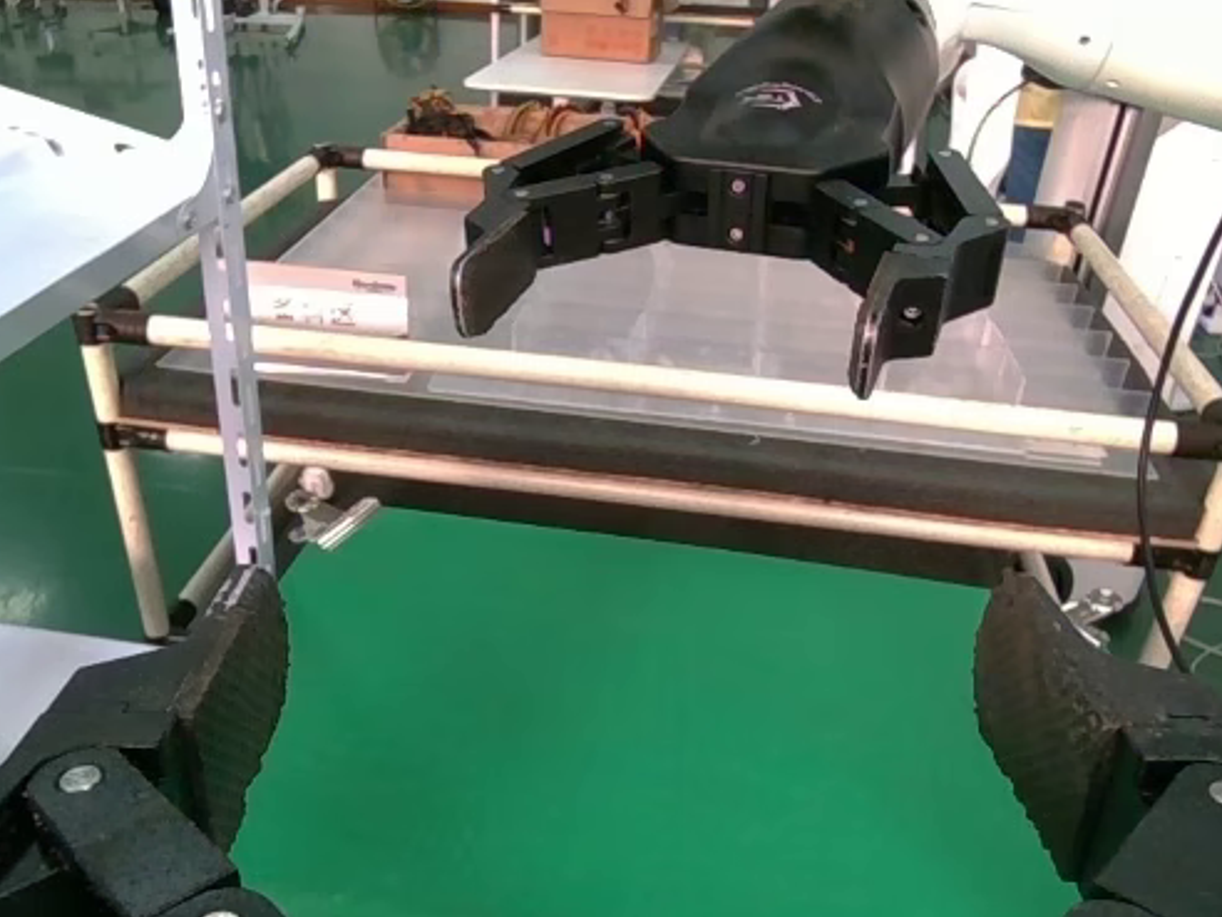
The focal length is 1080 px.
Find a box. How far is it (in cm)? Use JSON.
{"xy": [602, 1], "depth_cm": 296.8}
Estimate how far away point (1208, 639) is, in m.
2.16
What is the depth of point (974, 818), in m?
0.62
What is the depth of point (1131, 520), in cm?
97.5
